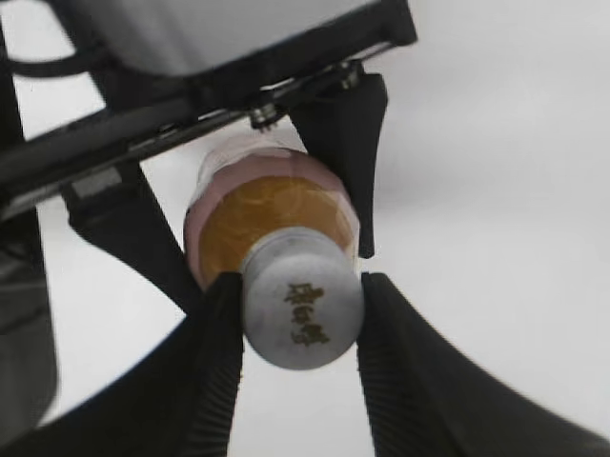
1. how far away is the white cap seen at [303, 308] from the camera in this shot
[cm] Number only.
10.3
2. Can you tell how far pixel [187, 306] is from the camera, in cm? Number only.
16.2
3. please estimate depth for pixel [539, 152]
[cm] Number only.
34.2
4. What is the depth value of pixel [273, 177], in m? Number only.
0.150
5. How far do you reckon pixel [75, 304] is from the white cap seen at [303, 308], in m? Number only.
0.272
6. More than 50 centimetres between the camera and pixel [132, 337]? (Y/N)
N
